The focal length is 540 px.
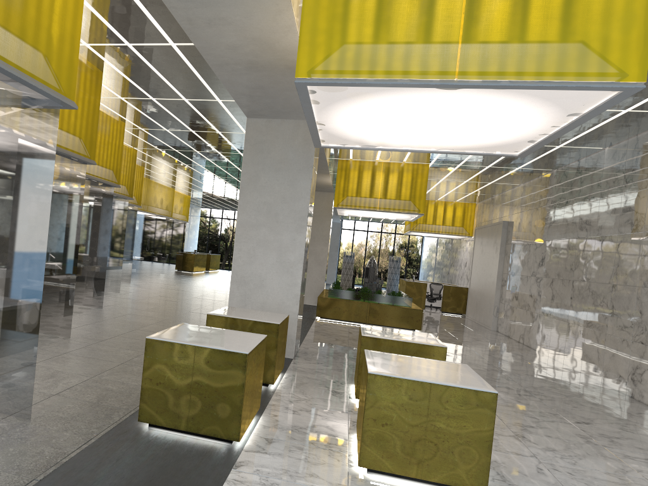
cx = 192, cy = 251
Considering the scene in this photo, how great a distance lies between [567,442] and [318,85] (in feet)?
21.7

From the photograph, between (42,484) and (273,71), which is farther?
(273,71)

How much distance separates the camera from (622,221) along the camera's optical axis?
42.1 feet

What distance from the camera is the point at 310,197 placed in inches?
477

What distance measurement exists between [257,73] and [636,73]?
548 centimetres

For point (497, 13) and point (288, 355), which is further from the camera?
point (288, 355)

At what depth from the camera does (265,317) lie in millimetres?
9778

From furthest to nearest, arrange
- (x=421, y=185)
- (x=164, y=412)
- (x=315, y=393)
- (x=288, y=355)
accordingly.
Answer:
(x=421, y=185) > (x=288, y=355) > (x=315, y=393) > (x=164, y=412)

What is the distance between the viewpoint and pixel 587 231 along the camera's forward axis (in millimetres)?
14663

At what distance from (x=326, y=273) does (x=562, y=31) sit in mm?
21245

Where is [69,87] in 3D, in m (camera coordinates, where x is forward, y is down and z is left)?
(6.49, -1.97, 1.48)

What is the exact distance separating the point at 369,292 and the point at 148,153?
10.4 m

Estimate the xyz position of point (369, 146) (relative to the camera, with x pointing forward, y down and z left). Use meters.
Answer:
(8.47, -1.64, -2.78)

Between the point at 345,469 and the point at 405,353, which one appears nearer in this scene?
the point at 345,469

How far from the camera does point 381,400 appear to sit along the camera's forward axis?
588 centimetres

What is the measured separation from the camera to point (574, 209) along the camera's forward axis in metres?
15.7

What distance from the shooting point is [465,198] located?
1047 inches

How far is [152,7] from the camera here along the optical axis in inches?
327

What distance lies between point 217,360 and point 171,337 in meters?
0.71

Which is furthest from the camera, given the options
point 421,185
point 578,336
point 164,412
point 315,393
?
point 421,185

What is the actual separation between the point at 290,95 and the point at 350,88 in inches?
191

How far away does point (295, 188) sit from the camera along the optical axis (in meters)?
12.2

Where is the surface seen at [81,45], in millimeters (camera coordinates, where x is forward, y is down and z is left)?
(10319, -3935, 2103)
